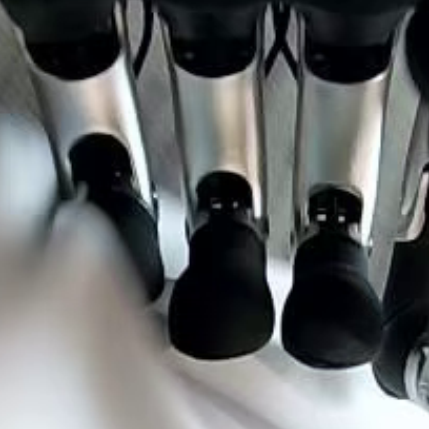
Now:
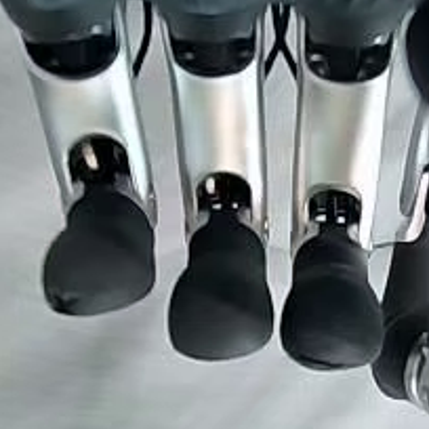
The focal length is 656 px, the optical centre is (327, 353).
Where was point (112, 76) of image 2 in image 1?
on the gripper
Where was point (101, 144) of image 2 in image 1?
on the gripper
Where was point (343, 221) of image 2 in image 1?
on the gripper
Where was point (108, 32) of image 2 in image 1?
on the gripper
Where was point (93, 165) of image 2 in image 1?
on the gripper
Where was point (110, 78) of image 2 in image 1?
on the gripper
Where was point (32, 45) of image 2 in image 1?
on the gripper
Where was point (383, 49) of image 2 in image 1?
on the gripper
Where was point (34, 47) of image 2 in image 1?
on the gripper
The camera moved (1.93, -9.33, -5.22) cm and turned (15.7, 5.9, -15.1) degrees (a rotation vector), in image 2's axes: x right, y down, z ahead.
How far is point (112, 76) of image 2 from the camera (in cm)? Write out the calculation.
Match in image 1: it moves with the camera, so can't triangulate
Estimated depth ≈ 12.6 cm
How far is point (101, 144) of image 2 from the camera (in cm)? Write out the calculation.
Match in image 1: it moves with the camera, so can't triangulate
Estimated depth ≈ 13.3 cm
